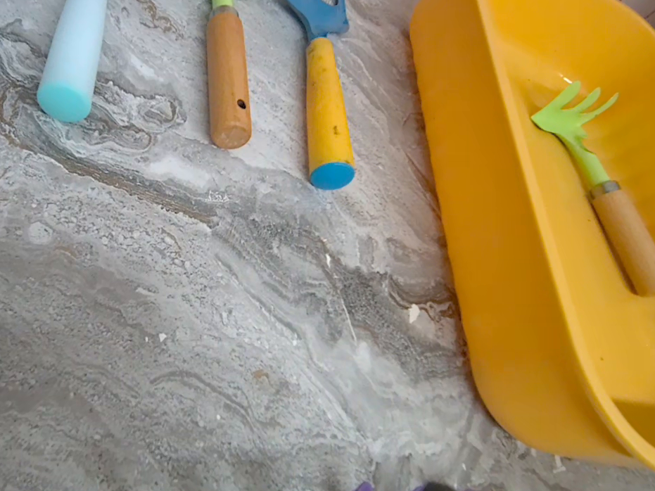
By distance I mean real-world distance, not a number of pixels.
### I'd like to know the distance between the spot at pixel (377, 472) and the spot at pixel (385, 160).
About 18.3 cm.

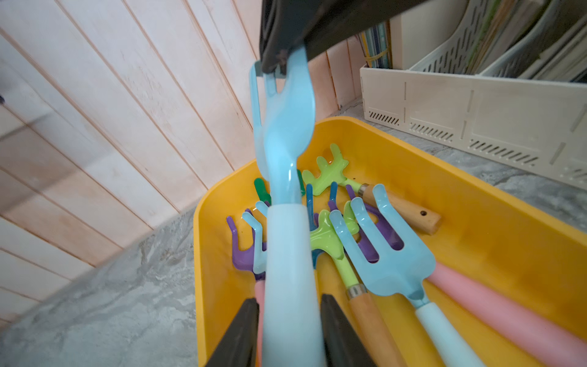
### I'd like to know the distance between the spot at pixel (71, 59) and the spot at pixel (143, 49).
About 8.5 cm.

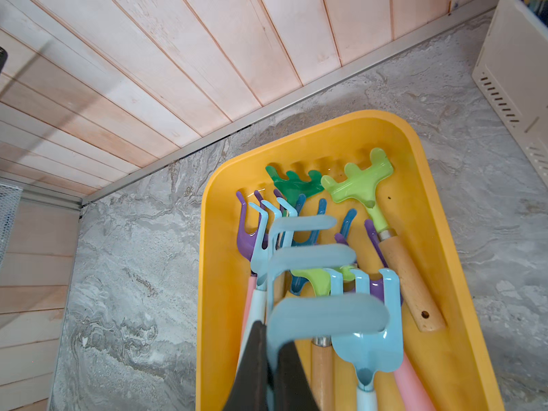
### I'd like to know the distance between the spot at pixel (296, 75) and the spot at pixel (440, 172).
About 24.6 cm.

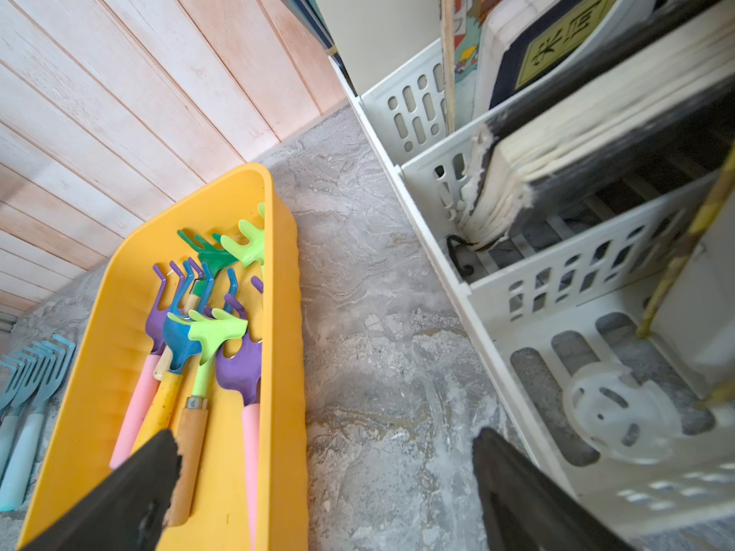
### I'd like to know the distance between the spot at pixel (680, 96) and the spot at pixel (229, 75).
About 42.4 cm.

